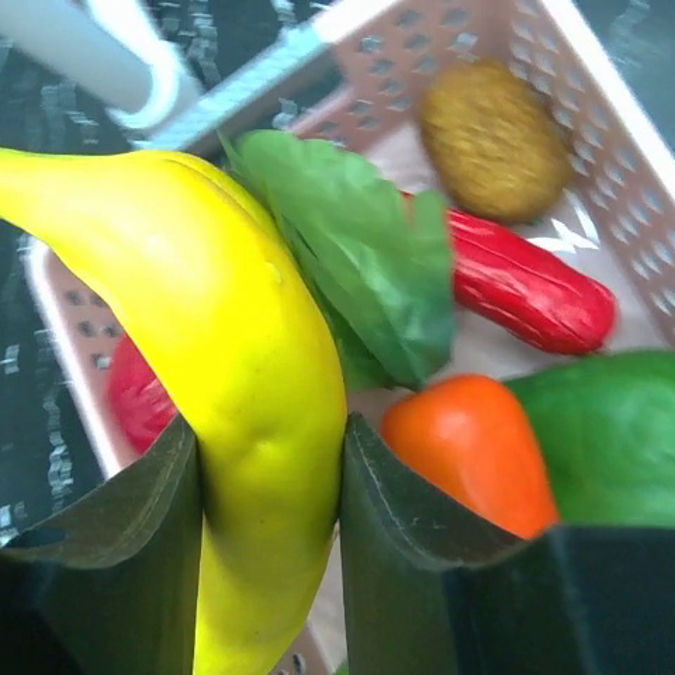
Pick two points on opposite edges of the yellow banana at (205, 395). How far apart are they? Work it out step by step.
Actual size: about 11.0 cm
Edges: (75, 157), (314, 595)
Apparent size = sqrt((314 - 75)^2 + (595 - 157)^2) = 499 px
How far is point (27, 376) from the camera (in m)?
0.35
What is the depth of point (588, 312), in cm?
19.9
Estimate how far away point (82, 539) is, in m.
0.07
